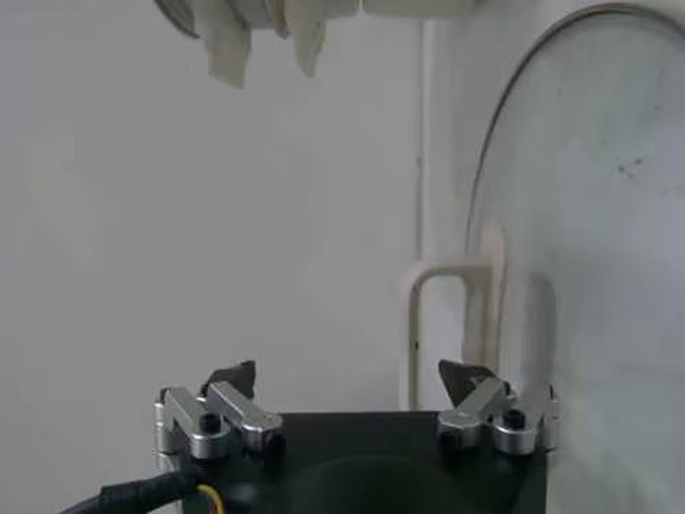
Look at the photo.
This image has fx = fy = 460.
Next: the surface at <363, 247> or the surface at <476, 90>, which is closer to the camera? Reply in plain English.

Pretty sure it's the surface at <476, 90>.

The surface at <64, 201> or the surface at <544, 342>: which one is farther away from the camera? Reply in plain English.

The surface at <64, 201> is the farther one.

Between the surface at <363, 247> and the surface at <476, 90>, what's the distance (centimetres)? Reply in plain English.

Straight line: 30.5 centimetres.

